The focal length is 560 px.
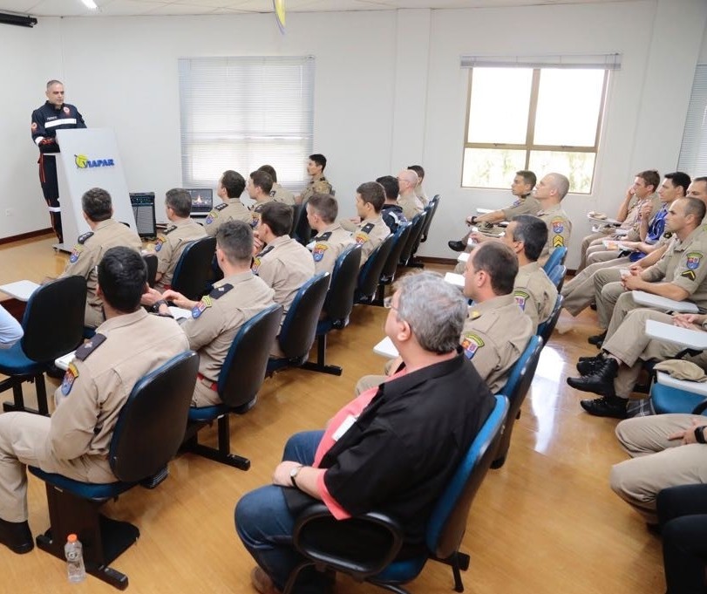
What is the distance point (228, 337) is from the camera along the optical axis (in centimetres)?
245

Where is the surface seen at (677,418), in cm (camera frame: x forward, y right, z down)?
(235, 137, 51)

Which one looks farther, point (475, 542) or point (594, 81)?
point (594, 81)

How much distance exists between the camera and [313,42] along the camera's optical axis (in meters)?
6.84

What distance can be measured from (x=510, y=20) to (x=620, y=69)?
130 centimetres

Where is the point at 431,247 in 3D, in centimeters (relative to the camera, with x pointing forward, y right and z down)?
(714, 101, -64)

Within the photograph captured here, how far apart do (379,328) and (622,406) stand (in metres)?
1.98

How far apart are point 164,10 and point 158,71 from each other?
2.58 ft

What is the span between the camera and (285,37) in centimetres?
692

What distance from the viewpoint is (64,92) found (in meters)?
6.75

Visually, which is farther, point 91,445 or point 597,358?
point 597,358

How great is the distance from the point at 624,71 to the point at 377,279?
388 centimetres

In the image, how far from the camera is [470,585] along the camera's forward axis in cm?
202

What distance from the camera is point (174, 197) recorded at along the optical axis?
401 centimetres

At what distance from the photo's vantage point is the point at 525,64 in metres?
6.21

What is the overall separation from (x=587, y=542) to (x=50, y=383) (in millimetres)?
3082

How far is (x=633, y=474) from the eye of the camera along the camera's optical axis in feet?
6.96

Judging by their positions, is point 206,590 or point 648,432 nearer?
point 206,590

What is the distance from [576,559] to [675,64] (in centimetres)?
552

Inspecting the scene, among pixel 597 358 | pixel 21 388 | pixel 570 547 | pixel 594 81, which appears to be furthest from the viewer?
pixel 594 81

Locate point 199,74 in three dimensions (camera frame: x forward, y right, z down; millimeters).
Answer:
(7223, -2007, -2891)

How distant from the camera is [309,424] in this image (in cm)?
308

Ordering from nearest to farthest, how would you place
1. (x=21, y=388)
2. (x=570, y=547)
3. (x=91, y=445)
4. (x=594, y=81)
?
(x=91, y=445)
(x=570, y=547)
(x=21, y=388)
(x=594, y=81)
